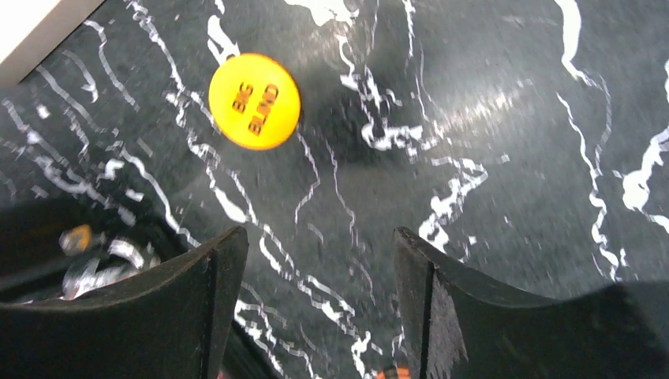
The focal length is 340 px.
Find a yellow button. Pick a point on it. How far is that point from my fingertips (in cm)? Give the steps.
Where the fingertips would meet: at (317, 233), depth ~ 14.9 cm
Yellow button: at (254, 94), depth ~ 17.6 cm
Forward = object depth - fingertip depth = 17.6 - 14.9 = 2.7 cm
Right of the fingertips ~ -3.4 cm
Down from the fingertips ~ -6.8 cm
Total distance = sqrt(forward**2 + right**2 + down**2) = sqrt(2.7**2 + (-3.4)**2 + (-6.8)**2) = 8.1 cm
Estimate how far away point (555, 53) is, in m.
0.154
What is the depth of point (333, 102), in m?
0.177
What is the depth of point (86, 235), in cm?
17.0
